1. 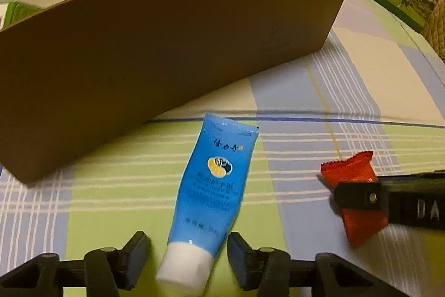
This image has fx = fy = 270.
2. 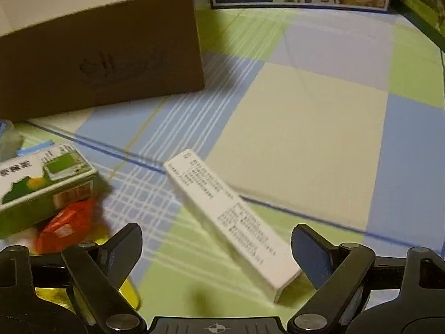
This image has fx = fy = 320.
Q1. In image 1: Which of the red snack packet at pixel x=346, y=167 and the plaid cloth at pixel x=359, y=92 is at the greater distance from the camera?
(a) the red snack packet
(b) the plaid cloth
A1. b

